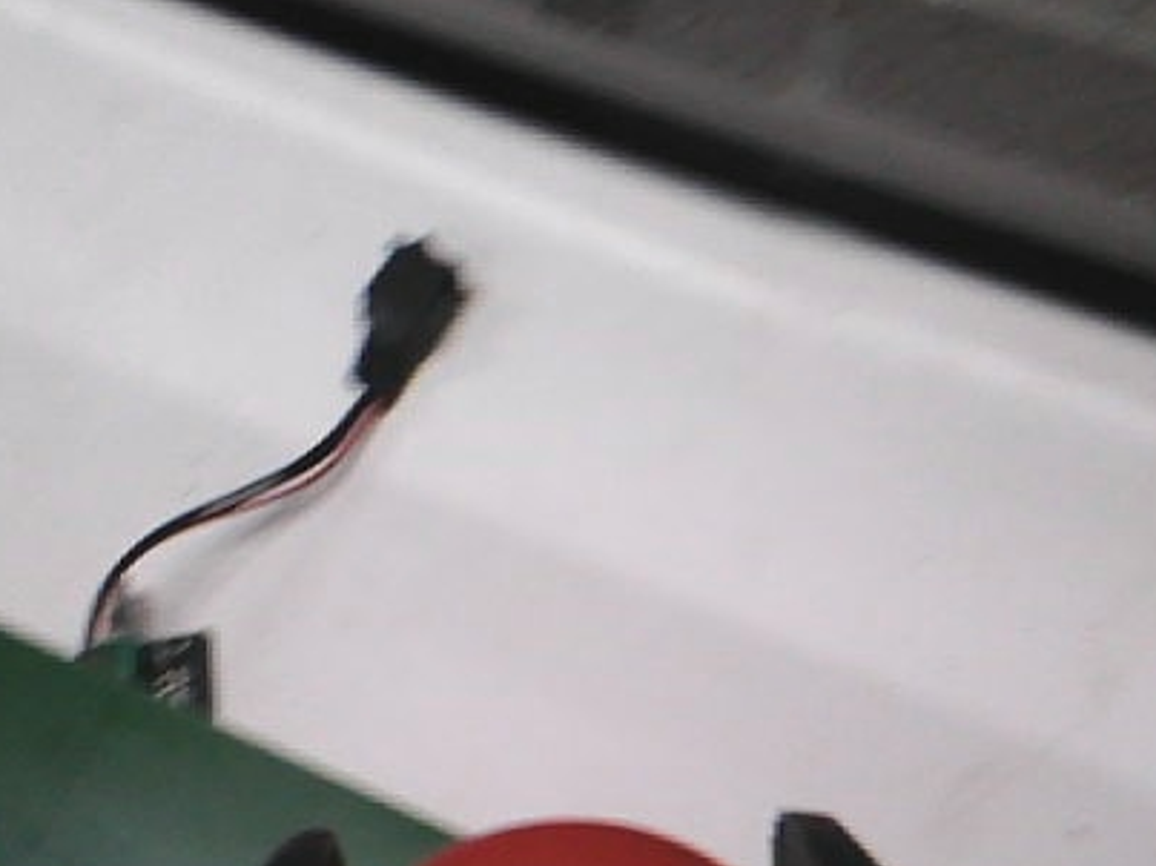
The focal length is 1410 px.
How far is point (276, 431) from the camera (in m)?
0.354
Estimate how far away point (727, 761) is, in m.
0.316
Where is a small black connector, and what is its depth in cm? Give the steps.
Location: (414, 296)
Endpoints: (356, 379), (440, 263)
Span in pixels = sqrt((440 - 356)**2 + (379 - 263)**2) = 143 px
Actual span ~ 3.7 cm
Depth = focal length * actual span / span in pixels = 1410 * 3.7 / 143 = 36.5 cm
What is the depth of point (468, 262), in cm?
36.8
